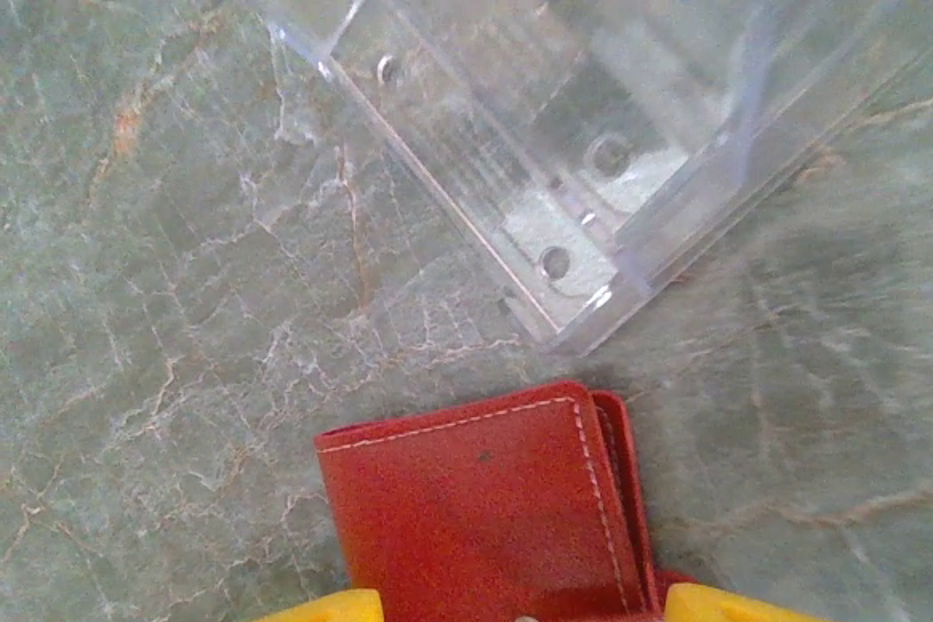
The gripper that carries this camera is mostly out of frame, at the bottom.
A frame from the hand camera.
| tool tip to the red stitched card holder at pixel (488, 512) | 40 millimeters |
